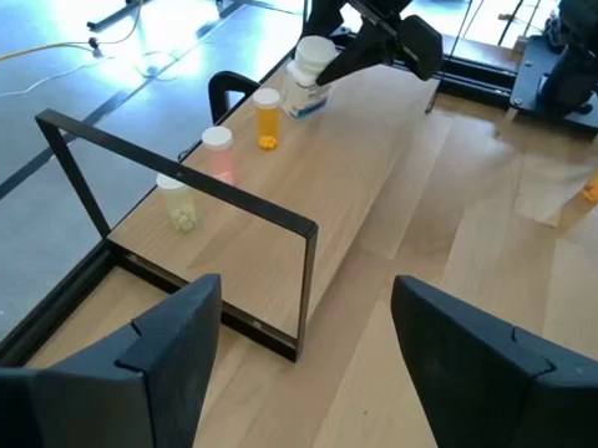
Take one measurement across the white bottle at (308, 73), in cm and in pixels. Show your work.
Real span ≈ 8.9 cm
Edges: (299, 119), (316, 36)
Span in pixels = √((316 - 299)² + (119 - 36)²) = 85 px
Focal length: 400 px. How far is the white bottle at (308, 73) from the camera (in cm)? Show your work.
Distance from the camera = focal length · real span / span in pixels = 400 · 8.9 / 85 = 41.9 cm
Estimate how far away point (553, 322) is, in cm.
35.9
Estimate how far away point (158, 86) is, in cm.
196.9
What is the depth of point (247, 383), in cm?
32.9
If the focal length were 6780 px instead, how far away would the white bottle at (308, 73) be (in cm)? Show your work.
Distance from the camera = focal length · real span / span in pixels = 6780 · 8.9 / 85 = 709.9 cm
